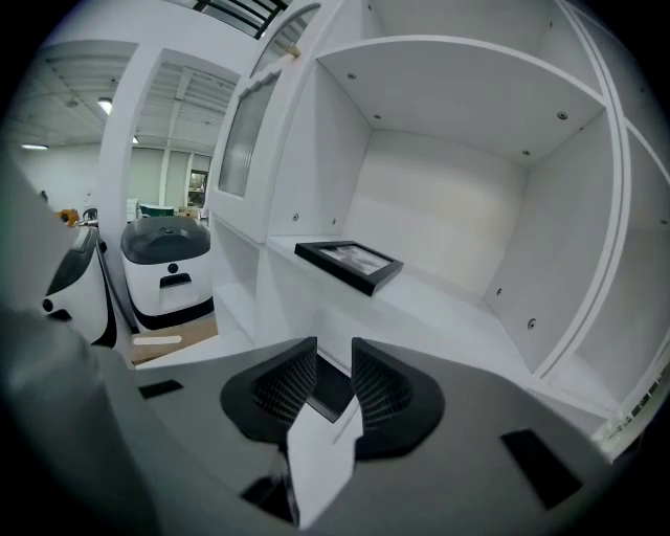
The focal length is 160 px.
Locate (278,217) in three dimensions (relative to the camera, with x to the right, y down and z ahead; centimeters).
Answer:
(-8.6, -7.3, 23.2)

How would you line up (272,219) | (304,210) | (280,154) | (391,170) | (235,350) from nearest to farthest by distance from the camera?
(280,154), (272,219), (304,210), (391,170), (235,350)

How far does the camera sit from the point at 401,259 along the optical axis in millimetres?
345

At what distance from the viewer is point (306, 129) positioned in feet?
0.632

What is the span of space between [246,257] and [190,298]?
22.19 inches

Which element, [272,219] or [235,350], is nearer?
[272,219]

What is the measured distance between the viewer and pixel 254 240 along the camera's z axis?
0.230m

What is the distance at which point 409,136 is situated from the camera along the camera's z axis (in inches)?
10.76

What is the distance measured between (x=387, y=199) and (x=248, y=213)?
0.940 feet

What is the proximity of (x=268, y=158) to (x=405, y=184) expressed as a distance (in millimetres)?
276

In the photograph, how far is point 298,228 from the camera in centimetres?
27.6

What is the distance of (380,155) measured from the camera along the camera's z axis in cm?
31.9

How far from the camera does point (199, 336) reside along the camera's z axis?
0.564m

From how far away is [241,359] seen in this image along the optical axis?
6.7 centimetres

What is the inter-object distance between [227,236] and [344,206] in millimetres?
352

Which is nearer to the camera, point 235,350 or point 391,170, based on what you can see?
point 391,170

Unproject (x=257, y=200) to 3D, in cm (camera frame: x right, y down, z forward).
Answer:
(-11.4, -9.4, 21.1)

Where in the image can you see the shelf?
(461,314)
